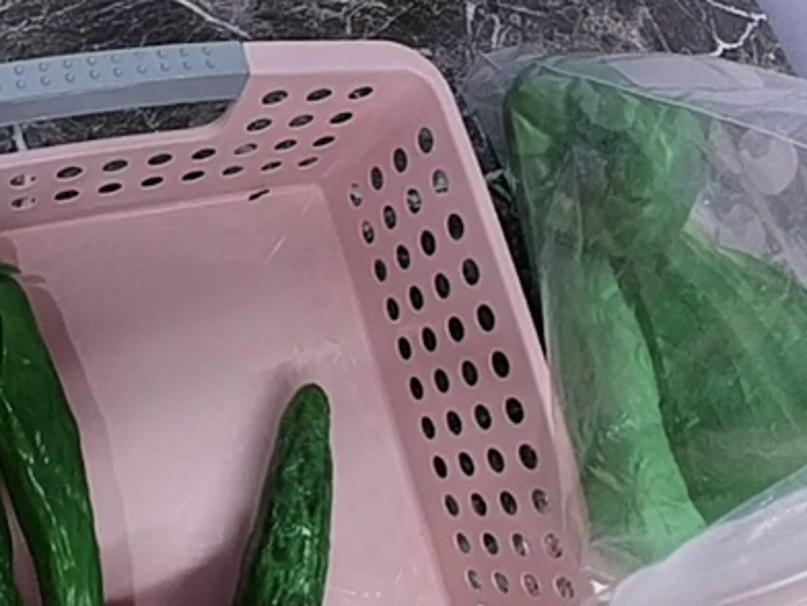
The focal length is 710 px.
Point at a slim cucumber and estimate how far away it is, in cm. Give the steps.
Location: (285, 571)
Endpoints: (249, 543), (327, 564)
Span in the image = √((327 - 249)² + (564 - 543)²) = 81 px
Physical span ≈ 2.6 cm
Depth = focal length × physical span / span in the image = 710 × 2.6 / 81 = 22.8 cm
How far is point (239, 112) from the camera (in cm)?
20.2
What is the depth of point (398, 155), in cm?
23.2
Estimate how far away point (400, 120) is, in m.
0.226
